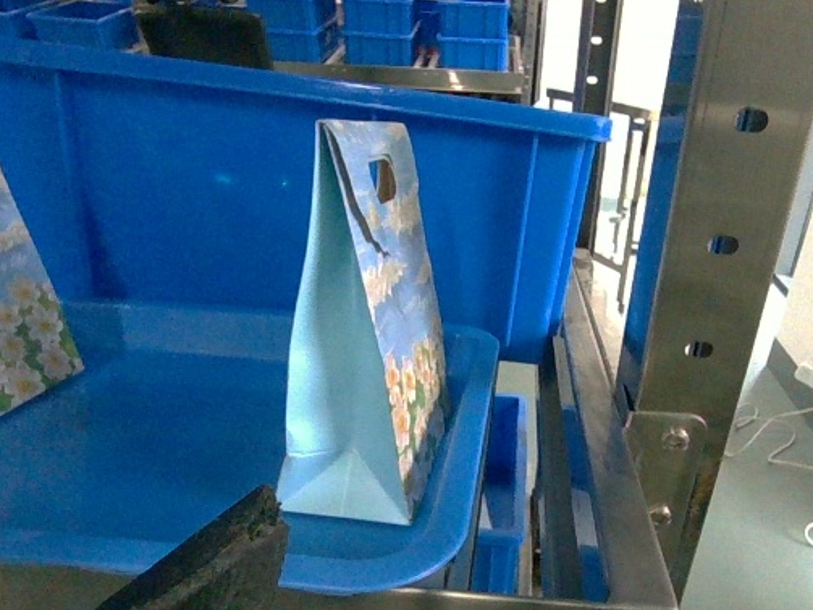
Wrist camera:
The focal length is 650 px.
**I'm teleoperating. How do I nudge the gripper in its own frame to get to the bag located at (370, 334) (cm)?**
left 5.5 cm; down 3.8 cm; forward 13.4 cm

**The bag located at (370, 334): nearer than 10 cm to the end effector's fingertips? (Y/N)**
N

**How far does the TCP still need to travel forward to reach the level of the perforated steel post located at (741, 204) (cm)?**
18.2 cm

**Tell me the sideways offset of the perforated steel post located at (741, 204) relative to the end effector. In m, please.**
right 0.088 m

